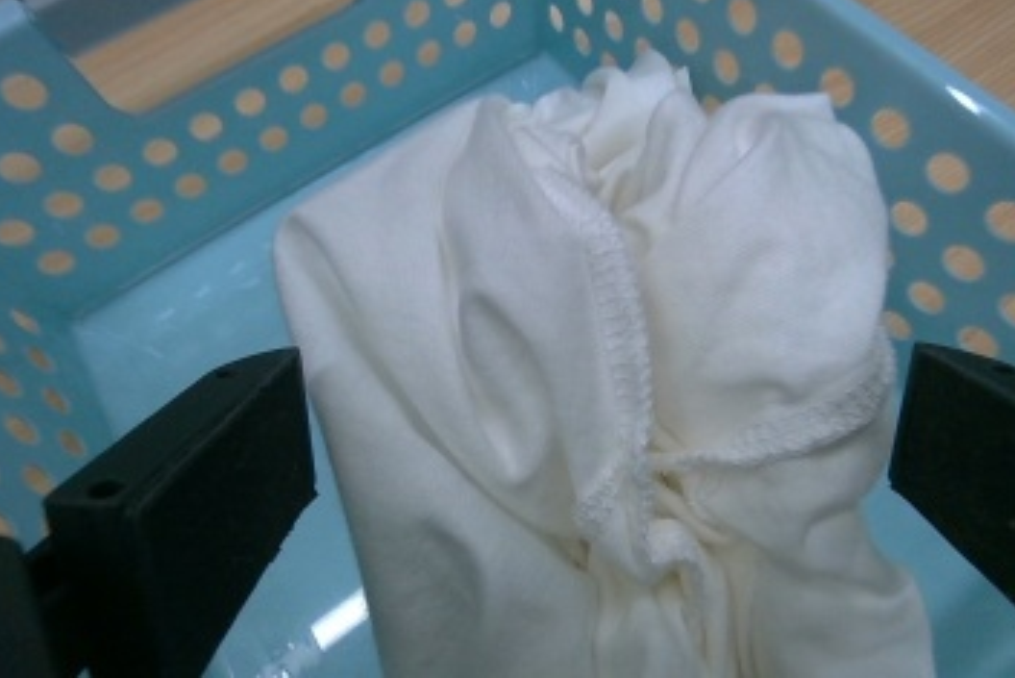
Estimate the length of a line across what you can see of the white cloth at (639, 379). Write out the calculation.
Real span ≈ 8.6 cm
Opposite edges: (318, 414), (889, 353)
Span in the image = √((889 - 318)² + (414 - 353)²) = 574 px
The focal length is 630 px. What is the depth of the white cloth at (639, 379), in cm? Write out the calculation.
Depth = focal length × real span / span in the image = 630 × 8.6 / 574 = 9.4 cm
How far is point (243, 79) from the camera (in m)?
0.184
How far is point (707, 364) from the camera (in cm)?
9.7
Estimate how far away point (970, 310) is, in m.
0.141
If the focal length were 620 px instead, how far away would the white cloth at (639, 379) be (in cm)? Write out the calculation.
Depth = focal length × real span / span in the image = 620 × 8.6 / 574 = 9.3 cm
